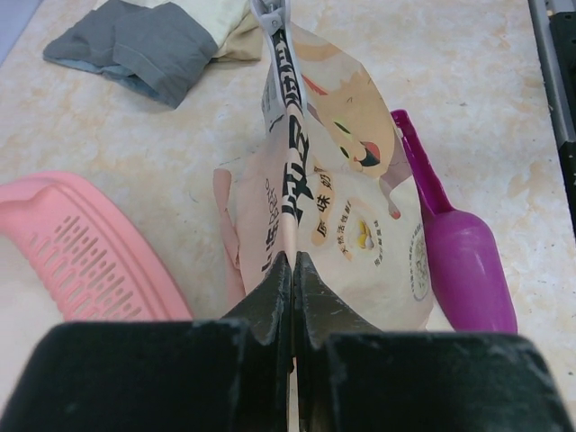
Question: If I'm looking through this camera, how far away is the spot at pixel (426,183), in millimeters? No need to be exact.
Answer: 322 mm

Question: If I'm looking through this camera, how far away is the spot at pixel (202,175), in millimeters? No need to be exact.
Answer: 376 mm

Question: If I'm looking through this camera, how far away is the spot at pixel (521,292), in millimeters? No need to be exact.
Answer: 291 mm

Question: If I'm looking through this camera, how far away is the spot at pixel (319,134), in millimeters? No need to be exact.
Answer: 206 mm

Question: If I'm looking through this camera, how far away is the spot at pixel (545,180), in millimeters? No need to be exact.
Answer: 331 mm

